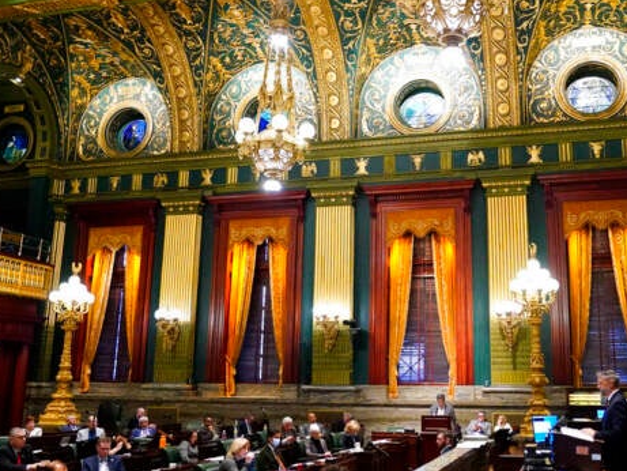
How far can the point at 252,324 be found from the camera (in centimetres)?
1551

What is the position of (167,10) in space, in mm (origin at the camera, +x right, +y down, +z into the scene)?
(-3078, -4809, 15504)

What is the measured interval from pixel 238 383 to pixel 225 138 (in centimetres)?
549

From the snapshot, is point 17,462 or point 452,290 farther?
point 452,290

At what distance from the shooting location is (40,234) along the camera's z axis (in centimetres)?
1765

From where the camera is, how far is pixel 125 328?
16.5 m

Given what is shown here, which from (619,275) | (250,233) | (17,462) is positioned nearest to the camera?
(17,462)

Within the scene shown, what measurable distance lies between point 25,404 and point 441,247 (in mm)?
9785

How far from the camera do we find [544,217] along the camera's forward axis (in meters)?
13.6

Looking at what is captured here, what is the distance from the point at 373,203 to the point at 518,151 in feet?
10.4

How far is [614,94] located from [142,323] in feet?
36.4

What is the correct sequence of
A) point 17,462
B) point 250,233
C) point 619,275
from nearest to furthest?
1. point 17,462
2. point 619,275
3. point 250,233

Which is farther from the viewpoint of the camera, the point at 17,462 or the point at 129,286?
the point at 129,286

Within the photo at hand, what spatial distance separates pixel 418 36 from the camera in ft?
48.0

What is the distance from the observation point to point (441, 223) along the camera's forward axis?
14245 millimetres

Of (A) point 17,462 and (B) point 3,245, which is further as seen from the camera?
(B) point 3,245

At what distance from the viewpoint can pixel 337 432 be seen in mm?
12079

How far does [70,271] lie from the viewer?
1730 cm

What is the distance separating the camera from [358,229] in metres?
14.9

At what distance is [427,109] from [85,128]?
8458mm

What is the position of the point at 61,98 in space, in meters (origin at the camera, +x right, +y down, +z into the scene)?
(-6.01, -3.31, 17.87)

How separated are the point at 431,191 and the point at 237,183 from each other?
4442 mm

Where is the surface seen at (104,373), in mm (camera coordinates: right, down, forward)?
(-4591, 3045, 16530)
